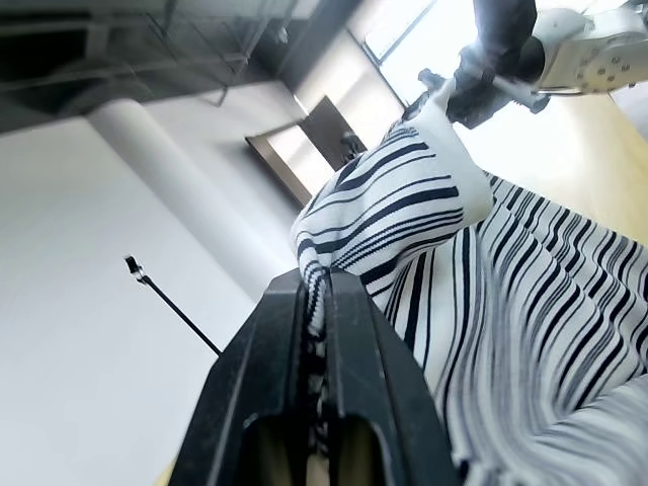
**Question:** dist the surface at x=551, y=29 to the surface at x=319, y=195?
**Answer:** About 38.7 centimetres.

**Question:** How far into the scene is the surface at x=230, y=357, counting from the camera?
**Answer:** The surface at x=230, y=357 sits about 6.1 centimetres away.

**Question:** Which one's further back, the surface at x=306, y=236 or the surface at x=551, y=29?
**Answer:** the surface at x=551, y=29

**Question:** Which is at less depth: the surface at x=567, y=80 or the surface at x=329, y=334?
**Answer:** That's the surface at x=329, y=334.

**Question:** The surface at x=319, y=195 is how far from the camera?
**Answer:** Somewhere near 12.9 centimetres.

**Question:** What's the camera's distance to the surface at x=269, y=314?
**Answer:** The camera is 6.8 centimetres from the surface at x=269, y=314.

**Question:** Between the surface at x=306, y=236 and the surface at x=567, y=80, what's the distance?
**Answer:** About 43.1 centimetres.

